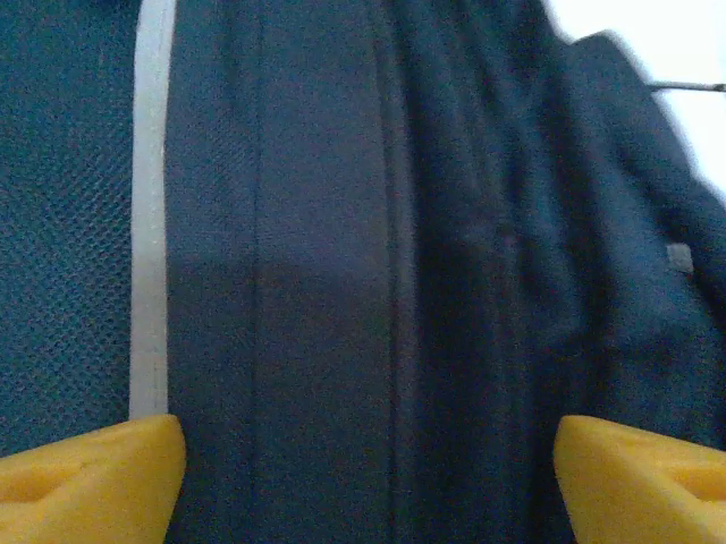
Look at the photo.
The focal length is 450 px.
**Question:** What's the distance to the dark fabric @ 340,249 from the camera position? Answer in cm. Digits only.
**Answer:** 9.6

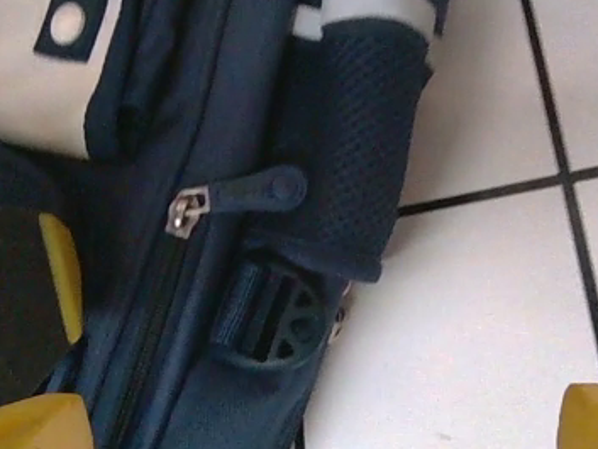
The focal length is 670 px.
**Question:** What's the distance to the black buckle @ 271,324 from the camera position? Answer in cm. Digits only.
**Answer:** 19.3

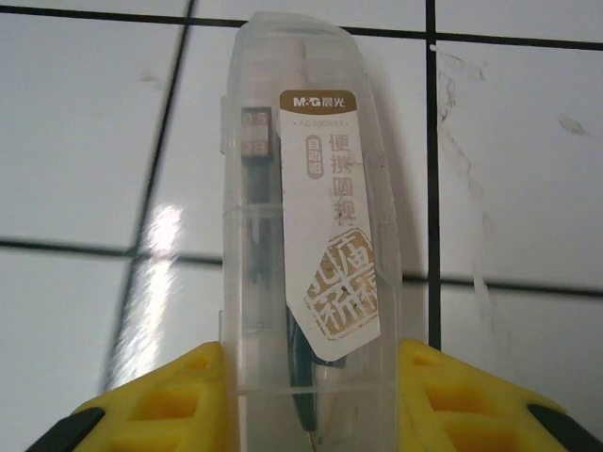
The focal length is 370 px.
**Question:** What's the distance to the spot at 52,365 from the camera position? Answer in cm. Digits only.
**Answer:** 11.5

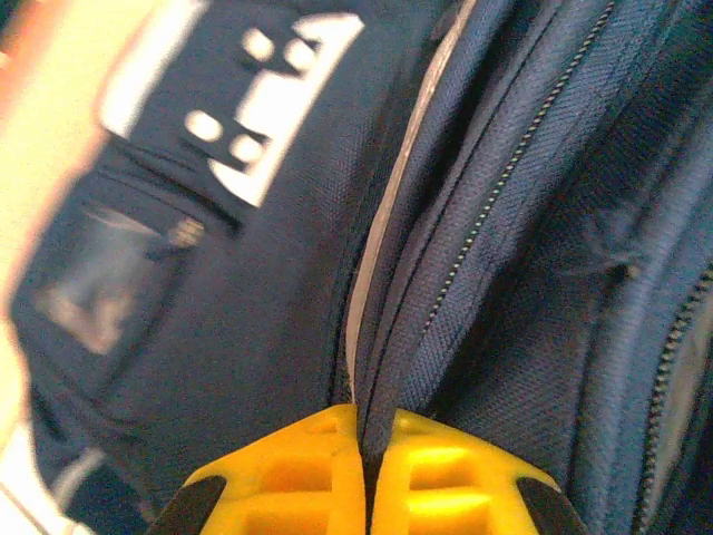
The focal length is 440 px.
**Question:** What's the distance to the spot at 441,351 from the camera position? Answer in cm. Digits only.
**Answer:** 8.5

